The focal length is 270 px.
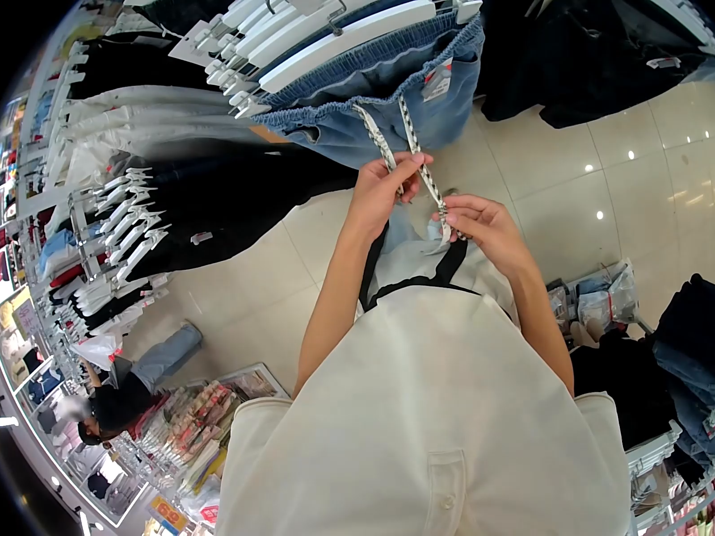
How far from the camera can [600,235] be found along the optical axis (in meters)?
1.07

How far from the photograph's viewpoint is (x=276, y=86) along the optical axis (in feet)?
0.83

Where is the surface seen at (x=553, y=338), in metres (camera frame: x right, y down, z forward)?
(0.290, 0.102, 0.321)

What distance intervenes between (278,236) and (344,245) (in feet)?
4.57

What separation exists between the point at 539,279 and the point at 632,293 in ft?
4.50

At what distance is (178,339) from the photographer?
2021 millimetres

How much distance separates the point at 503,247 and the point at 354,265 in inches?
7.97

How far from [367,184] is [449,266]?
0.569ft

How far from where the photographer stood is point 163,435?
1.27m

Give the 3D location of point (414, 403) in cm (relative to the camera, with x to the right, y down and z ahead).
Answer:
(4.7, 11.7, 21.2)

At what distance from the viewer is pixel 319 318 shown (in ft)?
1.26

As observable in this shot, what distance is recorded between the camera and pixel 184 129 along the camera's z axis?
45.3 cm

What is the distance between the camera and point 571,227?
109.7cm

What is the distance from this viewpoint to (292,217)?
157.4 cm

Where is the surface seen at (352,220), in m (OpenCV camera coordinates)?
(-0.007, -0.060, 0.345)

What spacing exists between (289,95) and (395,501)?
419mm

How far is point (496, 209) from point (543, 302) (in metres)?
0.15

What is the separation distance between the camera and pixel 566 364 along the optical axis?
31.6 centimetres
